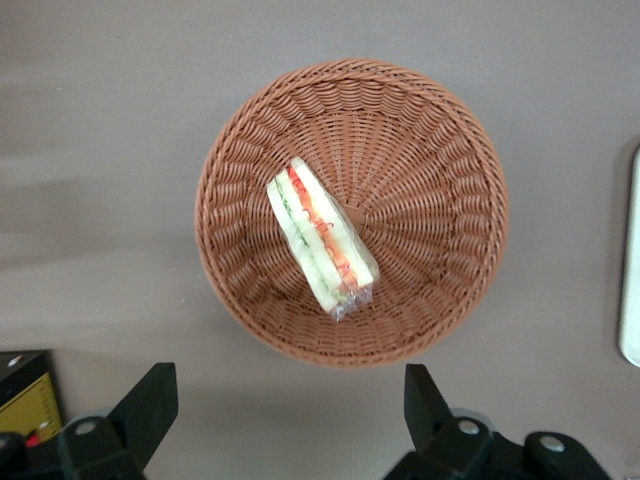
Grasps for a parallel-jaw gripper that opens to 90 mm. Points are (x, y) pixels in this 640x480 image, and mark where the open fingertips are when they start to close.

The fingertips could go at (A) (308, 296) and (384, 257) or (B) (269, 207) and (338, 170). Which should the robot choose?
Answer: A

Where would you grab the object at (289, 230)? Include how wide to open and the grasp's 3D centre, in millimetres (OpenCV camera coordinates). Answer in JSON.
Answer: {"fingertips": [[283, 279], [370, 220]], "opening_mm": 89, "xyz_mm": [3, 4, 326]}

